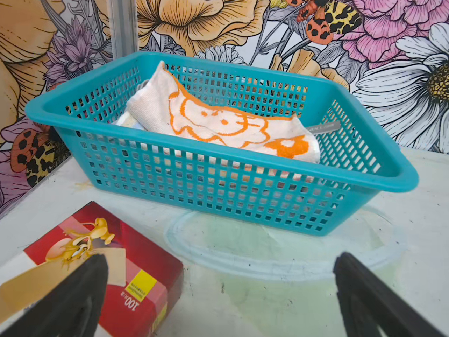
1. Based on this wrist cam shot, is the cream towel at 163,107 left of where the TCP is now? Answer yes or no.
yes
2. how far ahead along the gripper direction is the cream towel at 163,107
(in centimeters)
22.0
